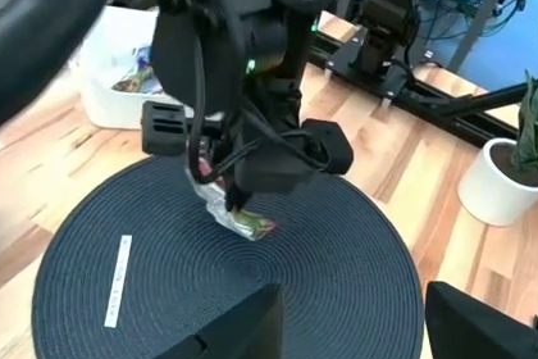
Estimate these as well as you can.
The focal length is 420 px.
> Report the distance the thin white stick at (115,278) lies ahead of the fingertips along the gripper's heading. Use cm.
25.1 centimeters.
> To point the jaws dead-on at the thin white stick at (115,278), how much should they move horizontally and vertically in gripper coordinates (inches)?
Left 7.9 inches, down 4.7 inches.
